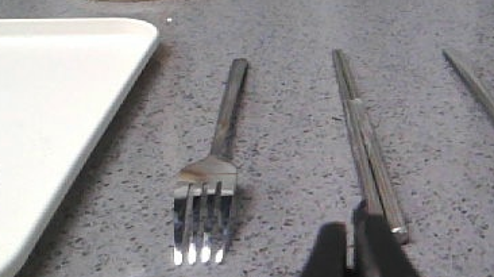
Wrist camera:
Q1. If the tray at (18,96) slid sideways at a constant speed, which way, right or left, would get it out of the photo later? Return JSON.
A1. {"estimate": "right"}

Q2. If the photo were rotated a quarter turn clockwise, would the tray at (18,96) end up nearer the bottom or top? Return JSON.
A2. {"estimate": "top"}

